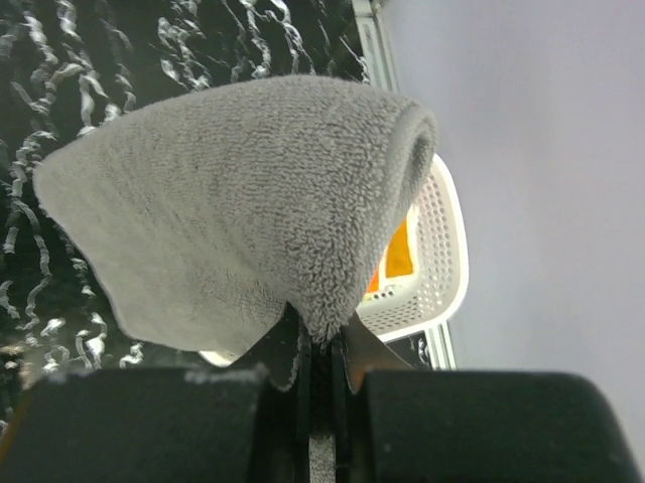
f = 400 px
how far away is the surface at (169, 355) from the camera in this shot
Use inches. From where the picture was taken, the surface at (169, 355) is about 18.5in away.
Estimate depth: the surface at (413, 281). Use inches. The surface at (413, 281) lies at roughly 22.9in from the camera.
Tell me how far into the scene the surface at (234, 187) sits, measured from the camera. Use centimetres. Seen from the camera, the surface at (234, 187) lies at a depth of 12.0cm.
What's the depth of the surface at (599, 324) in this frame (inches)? The surface at (599, 324) has a depth from the camera of 16.2in.
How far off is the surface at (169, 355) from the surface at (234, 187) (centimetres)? distance from the surface at (234, 187) to the surface at (169, 355) is roughly 41.1cm
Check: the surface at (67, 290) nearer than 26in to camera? yes
